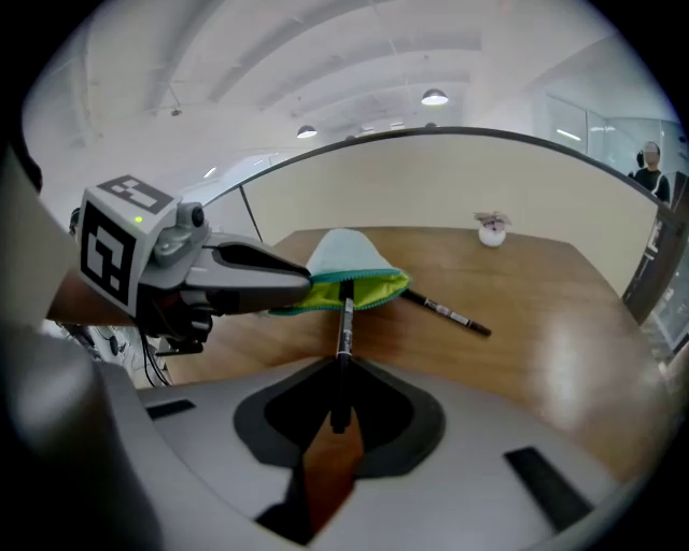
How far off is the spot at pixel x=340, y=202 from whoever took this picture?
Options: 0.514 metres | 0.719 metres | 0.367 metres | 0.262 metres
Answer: 0.514 metres
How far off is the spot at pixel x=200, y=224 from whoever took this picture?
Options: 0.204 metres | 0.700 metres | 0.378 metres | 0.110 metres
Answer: 0.110 metres
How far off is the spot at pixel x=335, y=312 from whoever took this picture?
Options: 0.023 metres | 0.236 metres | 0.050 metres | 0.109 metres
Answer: 0.236 metres
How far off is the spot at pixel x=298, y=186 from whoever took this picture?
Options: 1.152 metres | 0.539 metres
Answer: 0.539 metres
